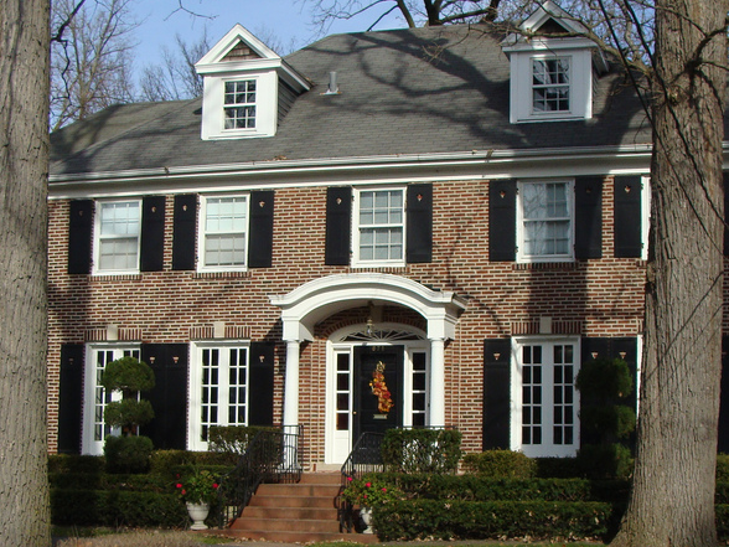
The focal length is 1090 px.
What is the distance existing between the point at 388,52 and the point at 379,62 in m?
0.51

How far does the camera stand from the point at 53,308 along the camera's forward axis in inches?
827

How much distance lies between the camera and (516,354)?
18.7m

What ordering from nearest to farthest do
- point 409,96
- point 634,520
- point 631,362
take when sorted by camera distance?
1. point 634,520
2. point 631,362
3. point 409,96

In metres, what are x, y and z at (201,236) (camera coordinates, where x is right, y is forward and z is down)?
(-3.08, 20.57, -0.70)

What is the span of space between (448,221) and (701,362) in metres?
7.42

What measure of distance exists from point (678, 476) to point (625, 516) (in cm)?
83

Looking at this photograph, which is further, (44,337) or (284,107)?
(284,107)

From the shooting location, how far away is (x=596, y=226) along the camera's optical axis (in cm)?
1861

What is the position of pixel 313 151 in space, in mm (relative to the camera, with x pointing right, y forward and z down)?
(-952, 20281, -2237)

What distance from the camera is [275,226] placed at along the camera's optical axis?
20211mm

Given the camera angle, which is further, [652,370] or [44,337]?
[652,370]

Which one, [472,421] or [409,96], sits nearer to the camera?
[472,421]

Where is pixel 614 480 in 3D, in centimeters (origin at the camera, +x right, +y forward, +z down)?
(346, 1489, 286)

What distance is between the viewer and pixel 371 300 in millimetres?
19124

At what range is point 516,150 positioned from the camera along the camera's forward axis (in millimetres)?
18913

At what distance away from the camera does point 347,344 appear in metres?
19.7

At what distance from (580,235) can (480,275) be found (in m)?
1.85

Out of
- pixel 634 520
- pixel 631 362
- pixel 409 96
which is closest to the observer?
pixel 634 520

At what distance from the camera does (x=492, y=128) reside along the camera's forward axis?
787 inches

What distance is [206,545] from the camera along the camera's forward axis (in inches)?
539

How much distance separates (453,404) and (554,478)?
9.71 feet

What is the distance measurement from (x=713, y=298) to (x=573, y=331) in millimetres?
5629
